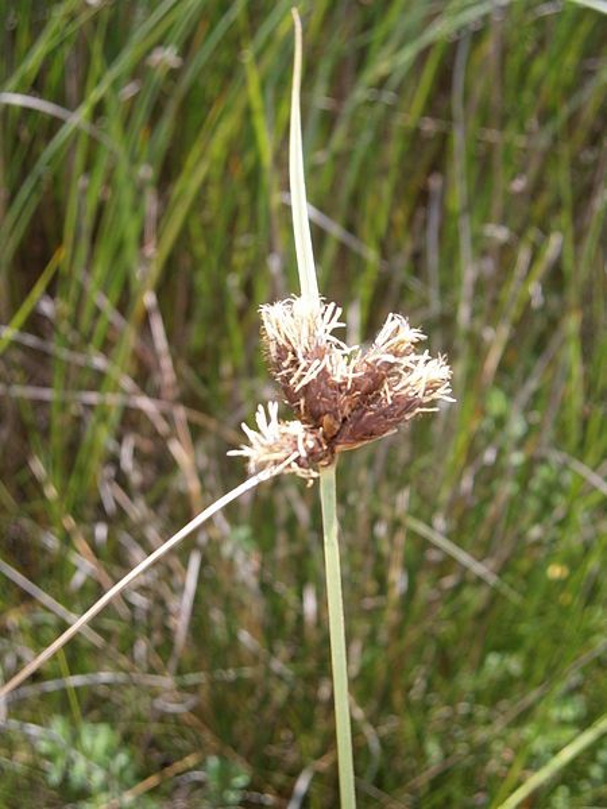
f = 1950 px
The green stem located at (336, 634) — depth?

0.240m

